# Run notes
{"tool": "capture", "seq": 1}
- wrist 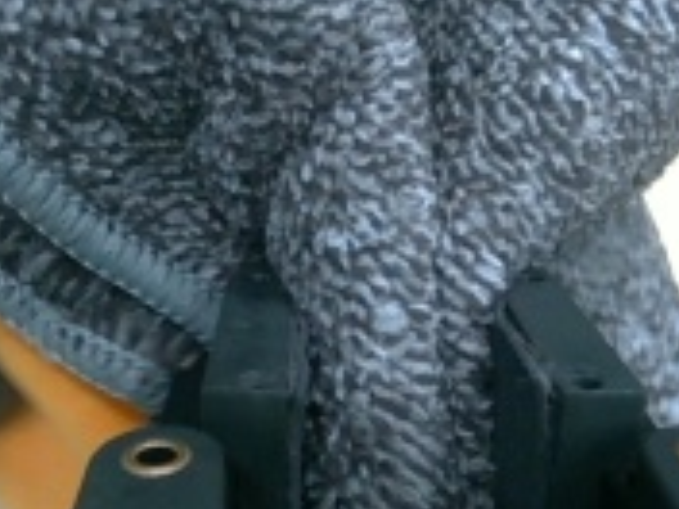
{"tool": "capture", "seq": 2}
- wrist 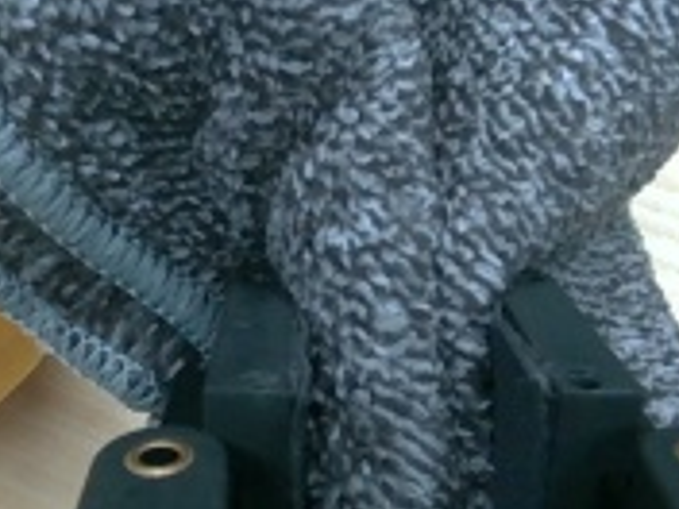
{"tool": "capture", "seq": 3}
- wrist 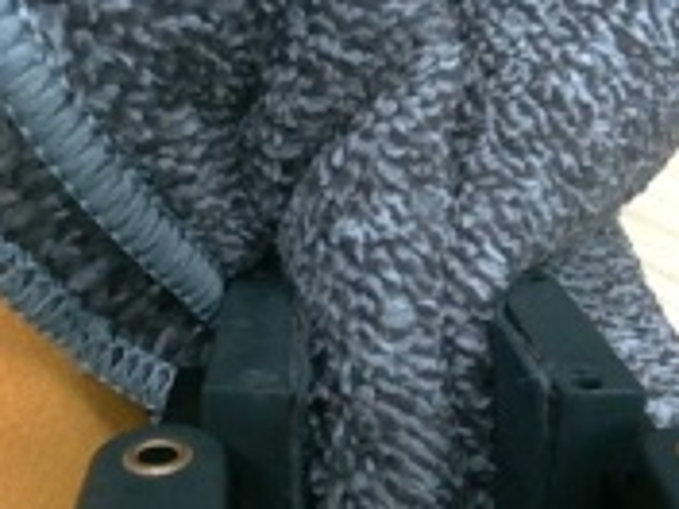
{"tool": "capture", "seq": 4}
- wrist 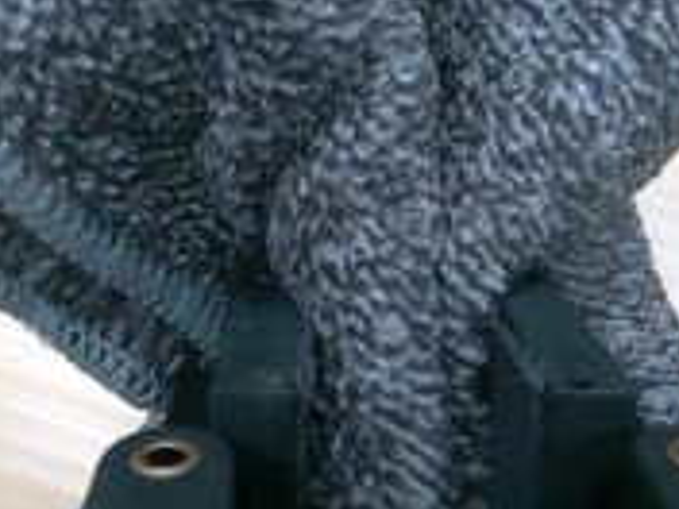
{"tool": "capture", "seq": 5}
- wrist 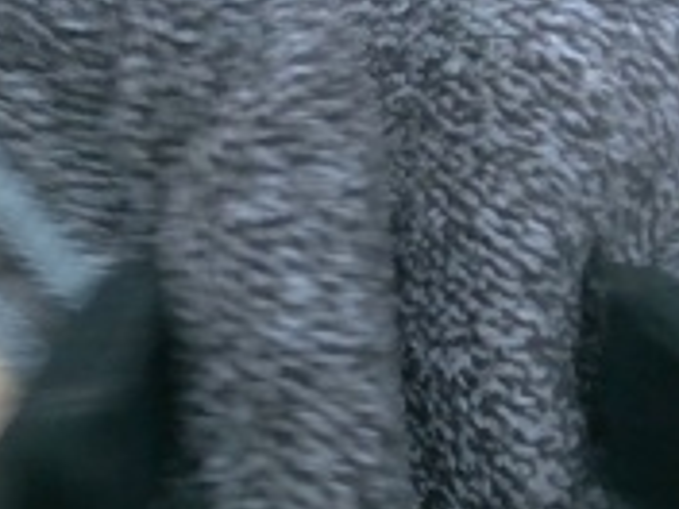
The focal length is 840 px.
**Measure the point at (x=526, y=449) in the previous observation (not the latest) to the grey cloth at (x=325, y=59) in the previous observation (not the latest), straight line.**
roughly 3.8 cm

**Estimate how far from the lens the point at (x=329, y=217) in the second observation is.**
Looks like 8.1 cm.

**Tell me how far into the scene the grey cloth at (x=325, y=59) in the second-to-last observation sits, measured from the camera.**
About 7.4 cm from the camera.

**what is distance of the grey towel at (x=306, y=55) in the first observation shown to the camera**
7.9 cm from the camera.

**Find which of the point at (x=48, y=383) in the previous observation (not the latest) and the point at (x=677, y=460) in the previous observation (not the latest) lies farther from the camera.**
The point at (x=48, y=383) in the previous observation (not the latest), it's more distant.

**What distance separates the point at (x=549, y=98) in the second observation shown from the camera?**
8.6 cm.

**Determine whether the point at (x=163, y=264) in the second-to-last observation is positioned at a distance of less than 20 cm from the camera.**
Yes.

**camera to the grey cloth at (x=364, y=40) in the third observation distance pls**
I'd estimate 8.3 cm.

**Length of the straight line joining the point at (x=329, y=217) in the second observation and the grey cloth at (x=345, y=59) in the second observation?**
Roughly 1.5 cm.

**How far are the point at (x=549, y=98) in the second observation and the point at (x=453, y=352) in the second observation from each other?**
Straight line: 2.8 cm.

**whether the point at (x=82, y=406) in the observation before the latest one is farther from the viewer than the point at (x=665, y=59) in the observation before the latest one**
Yes.

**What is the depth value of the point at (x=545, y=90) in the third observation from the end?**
8.9 cm or so.

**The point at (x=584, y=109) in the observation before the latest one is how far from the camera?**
7.8 cm from the camera.

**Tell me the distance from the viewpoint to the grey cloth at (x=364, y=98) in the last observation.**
I'd say 8.5 cm.

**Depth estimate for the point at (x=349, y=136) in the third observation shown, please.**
8.5 cm, roughly.

